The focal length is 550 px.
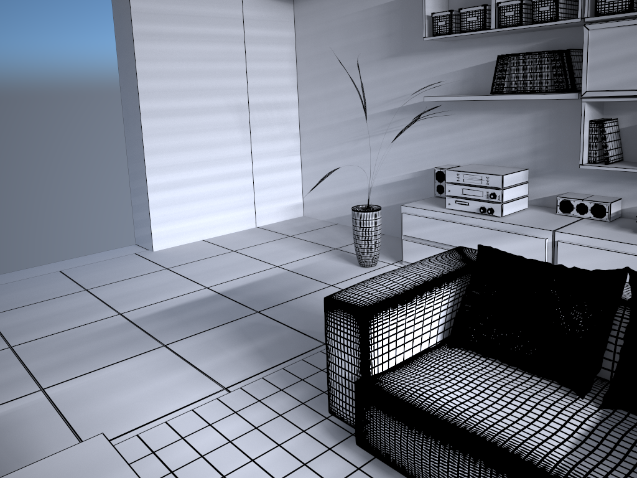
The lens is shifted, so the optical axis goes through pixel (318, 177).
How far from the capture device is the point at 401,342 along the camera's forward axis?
6.62 feet

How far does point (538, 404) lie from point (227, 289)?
2.38m

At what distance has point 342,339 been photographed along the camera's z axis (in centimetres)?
198

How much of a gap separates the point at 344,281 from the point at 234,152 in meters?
1.92

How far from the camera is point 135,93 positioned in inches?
177

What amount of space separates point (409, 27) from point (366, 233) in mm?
1718

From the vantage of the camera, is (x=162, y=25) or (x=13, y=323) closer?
(x=13, y=323)

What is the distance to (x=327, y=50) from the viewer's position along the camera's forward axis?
16.9 feet

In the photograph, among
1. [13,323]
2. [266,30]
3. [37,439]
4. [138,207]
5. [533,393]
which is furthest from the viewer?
[266,30]

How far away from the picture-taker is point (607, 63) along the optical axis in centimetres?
304

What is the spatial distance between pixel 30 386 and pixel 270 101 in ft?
11.1

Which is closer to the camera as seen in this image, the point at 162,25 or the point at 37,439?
the point at 37,439

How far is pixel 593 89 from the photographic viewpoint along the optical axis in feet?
10.2

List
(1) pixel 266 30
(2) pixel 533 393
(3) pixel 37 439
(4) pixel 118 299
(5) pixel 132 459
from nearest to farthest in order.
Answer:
(2) pixel 533 393 < (5) pixel 132 459 < (3) pixel 37 439 < (4) pixel 118 299 < (1) pixel 266 30

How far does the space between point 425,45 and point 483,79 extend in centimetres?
59

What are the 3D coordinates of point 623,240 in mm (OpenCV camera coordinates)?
(1612, 330, 2897)

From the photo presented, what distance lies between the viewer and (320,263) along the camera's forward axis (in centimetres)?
416

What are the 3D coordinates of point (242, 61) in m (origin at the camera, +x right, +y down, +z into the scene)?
(-0.71, -1.08, 5.08)

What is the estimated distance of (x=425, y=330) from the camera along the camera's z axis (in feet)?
6.92

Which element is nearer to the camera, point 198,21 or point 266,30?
point 198,21

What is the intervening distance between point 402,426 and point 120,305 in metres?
2.34

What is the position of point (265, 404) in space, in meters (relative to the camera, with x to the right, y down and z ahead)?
(-0.22, 0.96, 2.32)

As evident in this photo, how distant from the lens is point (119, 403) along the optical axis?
7.81 feet
